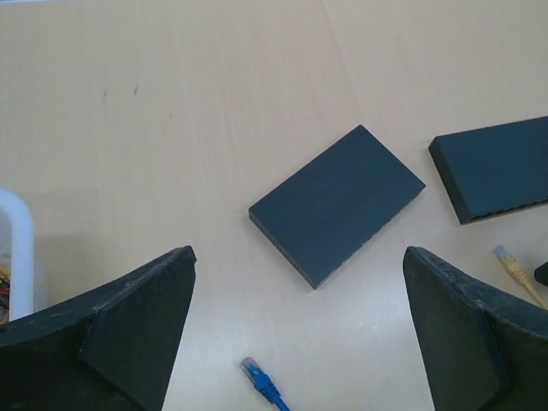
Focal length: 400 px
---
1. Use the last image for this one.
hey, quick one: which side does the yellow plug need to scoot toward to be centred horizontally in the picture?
Left.
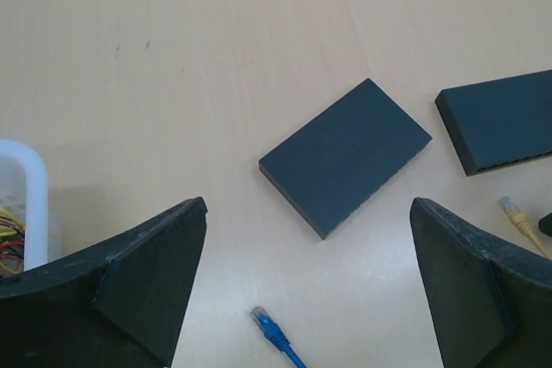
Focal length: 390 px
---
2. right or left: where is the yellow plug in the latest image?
Right.
